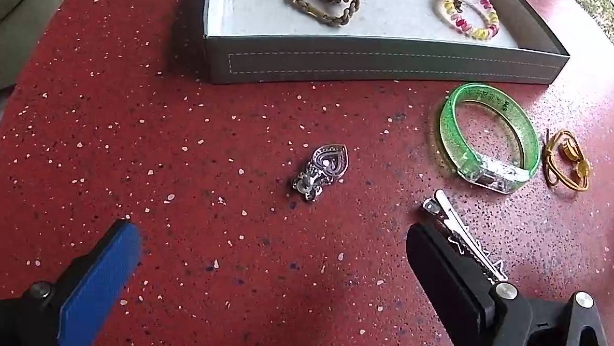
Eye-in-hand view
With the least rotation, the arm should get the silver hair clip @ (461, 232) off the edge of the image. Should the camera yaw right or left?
Left.
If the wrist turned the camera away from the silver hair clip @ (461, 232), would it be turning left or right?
Left.
